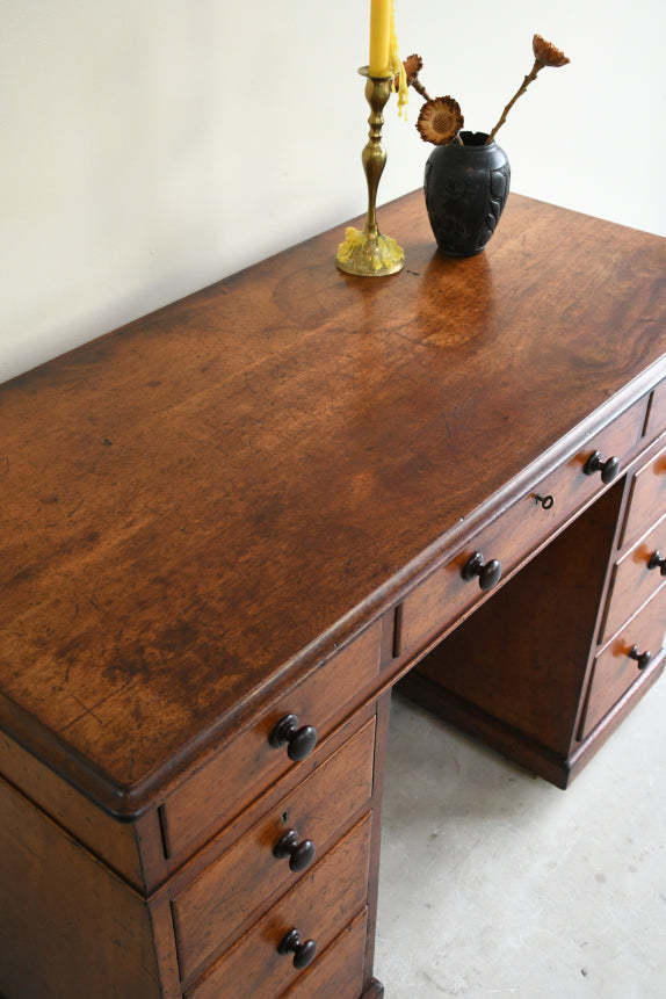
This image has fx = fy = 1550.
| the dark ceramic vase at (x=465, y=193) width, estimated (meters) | 0.10 |
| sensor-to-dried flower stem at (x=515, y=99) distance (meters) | 1.77 |
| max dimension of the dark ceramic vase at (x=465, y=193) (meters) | 0.14 |
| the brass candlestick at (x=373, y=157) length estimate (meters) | 0.24 |
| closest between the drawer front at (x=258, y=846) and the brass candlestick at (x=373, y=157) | drawer front |
